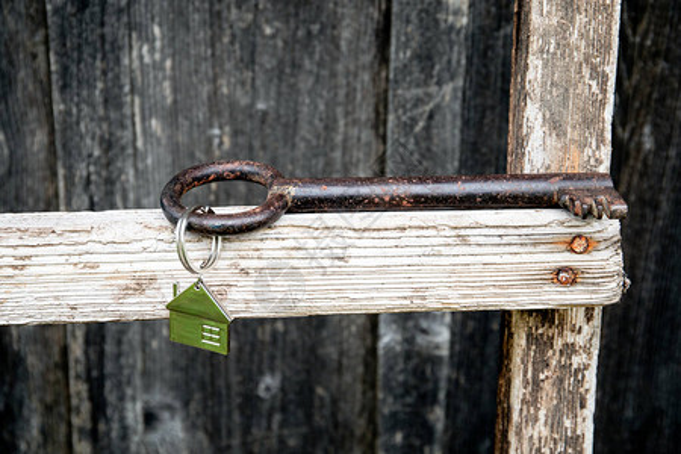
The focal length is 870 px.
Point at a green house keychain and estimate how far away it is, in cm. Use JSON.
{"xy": [197, 301], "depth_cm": 28.8}
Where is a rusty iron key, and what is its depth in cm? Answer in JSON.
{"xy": [388, 192], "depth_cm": 29.2}
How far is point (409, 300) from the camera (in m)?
0.295
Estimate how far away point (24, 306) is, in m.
0.291
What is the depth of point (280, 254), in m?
0.289
